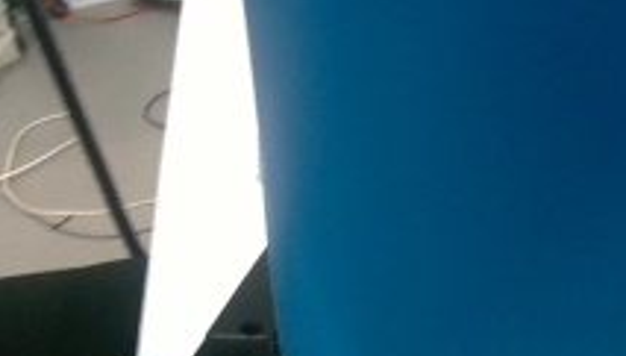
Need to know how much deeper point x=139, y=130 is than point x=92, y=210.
I'd say 0.32 m.
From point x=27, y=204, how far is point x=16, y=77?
About 1.06 m, straight-line.
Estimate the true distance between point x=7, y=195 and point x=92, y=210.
About 0.34 m.
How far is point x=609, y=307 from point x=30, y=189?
Roughly 2.31 m.
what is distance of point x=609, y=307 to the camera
0.04 m from the camera.
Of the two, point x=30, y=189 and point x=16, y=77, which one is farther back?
That would be point x=16, y=77.
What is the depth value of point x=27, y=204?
The camera is 2.10 m from point x=27, y=204.
